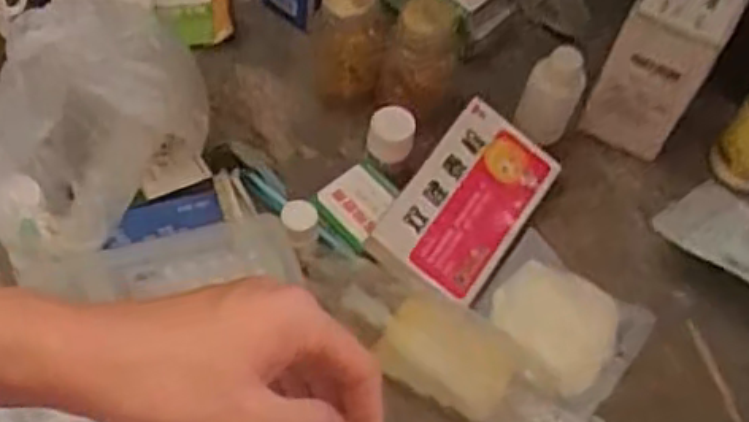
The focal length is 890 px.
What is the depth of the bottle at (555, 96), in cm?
63.1
